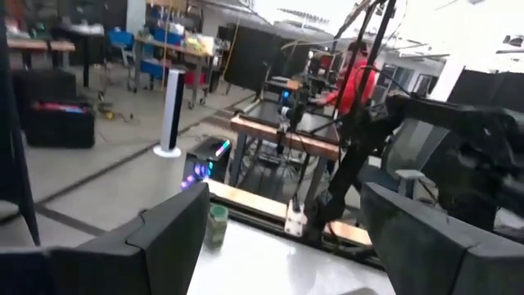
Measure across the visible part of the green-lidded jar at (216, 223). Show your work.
Real span ~ 10.7 cm
Edge pixels: (212, 248), (219, 206)
Span in pixels = sqrt((219 - 212)**2 + (248 - 206)**2) = 43 px
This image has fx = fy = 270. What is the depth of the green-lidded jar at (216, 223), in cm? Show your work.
Depth = focal length * real span / span in pixels = 270 * 10.7 / 43 = 67.2 cm
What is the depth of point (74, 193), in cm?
199.8
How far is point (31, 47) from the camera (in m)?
2.693
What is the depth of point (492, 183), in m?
0.373
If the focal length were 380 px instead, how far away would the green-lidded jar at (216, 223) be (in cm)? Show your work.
Depth = focal length * real span / span in pixels = 380 * 10.7 / 43 = 94.6 cm
